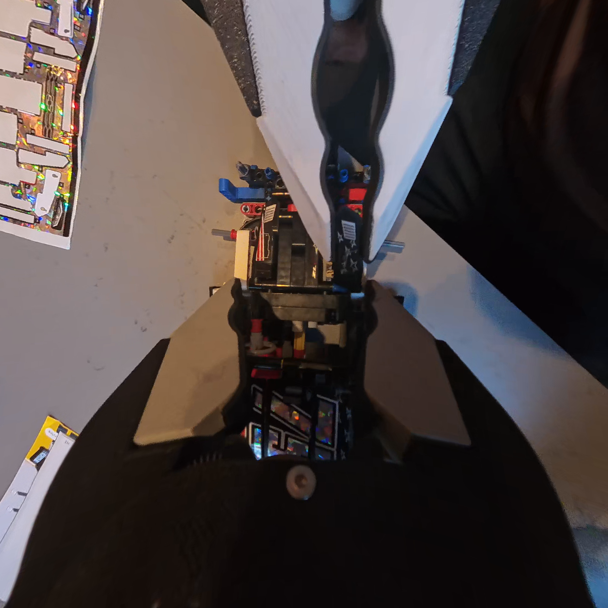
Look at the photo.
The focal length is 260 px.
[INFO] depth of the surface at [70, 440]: 230mm
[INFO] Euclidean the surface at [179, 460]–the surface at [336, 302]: 106mm
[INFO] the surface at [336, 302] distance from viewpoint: 145mm
